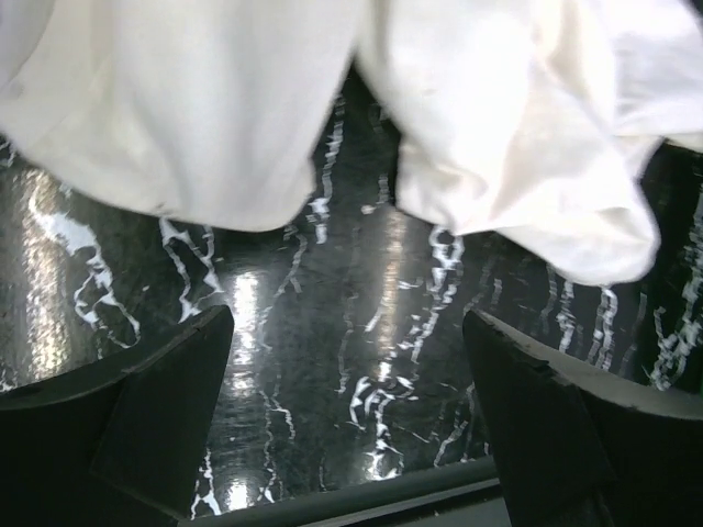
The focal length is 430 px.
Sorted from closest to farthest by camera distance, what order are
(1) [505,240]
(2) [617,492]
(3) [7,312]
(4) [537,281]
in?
(2) [617,492] → (3) [7,312] → (1) [505,240] → (4) [537,281]

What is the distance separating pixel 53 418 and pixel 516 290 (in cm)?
31.2

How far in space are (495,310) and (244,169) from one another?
0.215 meters

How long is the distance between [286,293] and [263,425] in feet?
0.279

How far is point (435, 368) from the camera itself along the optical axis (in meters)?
0.310

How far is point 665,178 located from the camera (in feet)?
1.205

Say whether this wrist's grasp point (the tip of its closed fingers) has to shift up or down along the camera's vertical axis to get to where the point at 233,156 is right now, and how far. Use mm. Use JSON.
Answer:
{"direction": "up", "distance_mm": 69}

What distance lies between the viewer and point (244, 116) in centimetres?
18.6

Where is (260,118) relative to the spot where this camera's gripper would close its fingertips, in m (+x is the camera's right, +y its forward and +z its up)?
(-0.039, 0.038, 0.085)

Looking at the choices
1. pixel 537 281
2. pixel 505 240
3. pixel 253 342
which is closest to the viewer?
pixel 253 342

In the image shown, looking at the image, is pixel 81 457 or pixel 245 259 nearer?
pixel 81 457

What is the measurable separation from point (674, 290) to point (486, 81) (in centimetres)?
32.7

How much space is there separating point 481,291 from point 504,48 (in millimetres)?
161

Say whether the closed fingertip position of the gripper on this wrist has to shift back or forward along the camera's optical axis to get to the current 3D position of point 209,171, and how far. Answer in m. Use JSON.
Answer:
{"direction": "forward", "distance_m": 0.040}

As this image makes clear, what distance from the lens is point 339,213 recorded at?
0.254 metres

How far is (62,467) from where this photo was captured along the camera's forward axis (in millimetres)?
65

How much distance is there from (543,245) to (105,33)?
0.261m

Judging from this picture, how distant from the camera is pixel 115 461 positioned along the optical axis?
7.8 centimetres

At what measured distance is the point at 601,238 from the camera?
0.278 m

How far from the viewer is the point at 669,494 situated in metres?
0.058

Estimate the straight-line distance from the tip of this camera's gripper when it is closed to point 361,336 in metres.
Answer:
0.132

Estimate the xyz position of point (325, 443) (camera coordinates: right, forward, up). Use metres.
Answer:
(-0.018, 0.286, -0.118)

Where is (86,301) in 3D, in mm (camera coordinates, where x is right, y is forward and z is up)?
(-132, 210, -17)

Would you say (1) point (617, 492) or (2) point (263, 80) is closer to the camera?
(1) point (617, 492)

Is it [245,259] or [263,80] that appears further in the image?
[245,259]

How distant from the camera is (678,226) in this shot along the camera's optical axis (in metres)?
0.390

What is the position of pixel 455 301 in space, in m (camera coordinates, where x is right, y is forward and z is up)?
(0.072, 0.303, -0.024)
